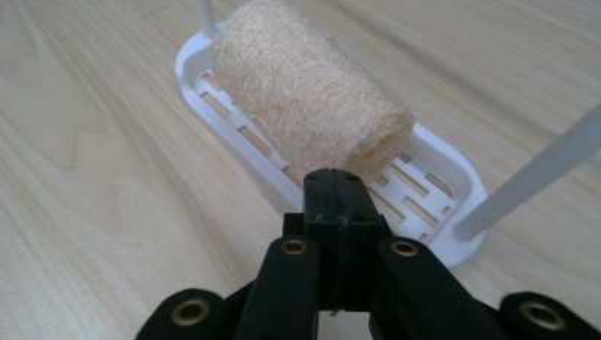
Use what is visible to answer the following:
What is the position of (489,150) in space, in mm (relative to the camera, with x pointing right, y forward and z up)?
(94, 161, 10)

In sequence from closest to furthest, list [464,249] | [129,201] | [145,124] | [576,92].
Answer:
[464,249]
[129,201]
[145,124]
[576,92]

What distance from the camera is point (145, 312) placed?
116mm

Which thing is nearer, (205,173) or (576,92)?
(205,173)

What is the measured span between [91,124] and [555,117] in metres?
0.24

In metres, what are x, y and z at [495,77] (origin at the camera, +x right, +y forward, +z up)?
(0.114, 0.189, 0.054)

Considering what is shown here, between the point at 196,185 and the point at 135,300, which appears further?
the point at 196,185

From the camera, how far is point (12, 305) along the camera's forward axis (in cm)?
11.5

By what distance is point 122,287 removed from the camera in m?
0.12

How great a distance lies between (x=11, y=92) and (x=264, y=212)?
0.499 feet

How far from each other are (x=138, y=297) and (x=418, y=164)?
131 mm

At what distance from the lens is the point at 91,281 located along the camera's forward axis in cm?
12.0

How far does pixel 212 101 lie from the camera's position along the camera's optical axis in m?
0.17

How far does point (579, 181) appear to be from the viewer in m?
0.15

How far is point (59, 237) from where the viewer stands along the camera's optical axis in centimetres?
12.9

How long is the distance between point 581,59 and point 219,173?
22.7cm

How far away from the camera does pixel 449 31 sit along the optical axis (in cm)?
21.0
